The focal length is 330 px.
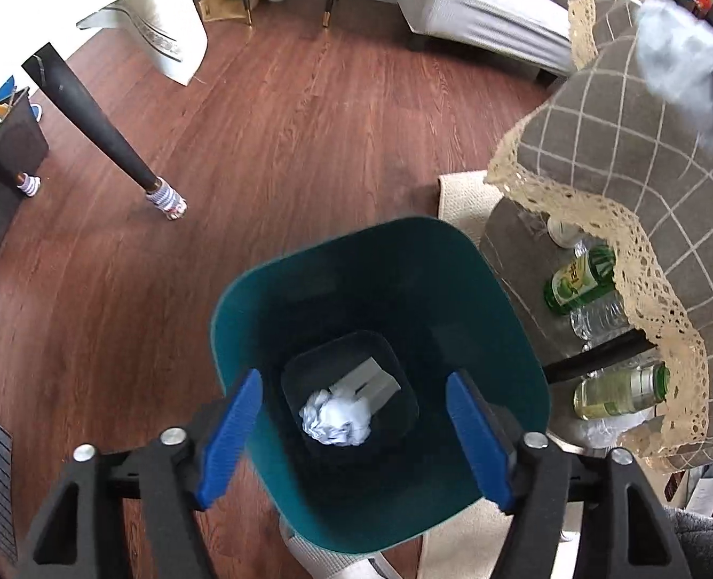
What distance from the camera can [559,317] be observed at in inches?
16.87

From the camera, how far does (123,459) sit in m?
0.07

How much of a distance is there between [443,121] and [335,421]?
782 millimetres

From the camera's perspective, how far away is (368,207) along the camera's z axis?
61.2 centimetres

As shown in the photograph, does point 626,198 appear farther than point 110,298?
No

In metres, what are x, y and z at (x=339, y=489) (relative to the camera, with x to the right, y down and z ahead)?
(-0.018, 0.222, 0.315)

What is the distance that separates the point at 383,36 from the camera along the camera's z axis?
918 mm

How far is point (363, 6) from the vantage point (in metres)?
1.04

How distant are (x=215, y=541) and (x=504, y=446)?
1.701 ft

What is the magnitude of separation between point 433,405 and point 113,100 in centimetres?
115.3

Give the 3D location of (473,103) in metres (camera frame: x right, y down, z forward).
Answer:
(0.347, -0.548, 0.812)

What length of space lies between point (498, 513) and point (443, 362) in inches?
12.86

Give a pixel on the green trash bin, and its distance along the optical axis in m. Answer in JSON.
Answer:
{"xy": [248, 302], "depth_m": 0.253}

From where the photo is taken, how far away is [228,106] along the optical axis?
0.68 metres

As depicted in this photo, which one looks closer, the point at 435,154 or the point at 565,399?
the point at 565,399

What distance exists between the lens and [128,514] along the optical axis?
0.34 meters

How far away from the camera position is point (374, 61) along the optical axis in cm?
83.0

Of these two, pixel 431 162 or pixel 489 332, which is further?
pixel 431 162
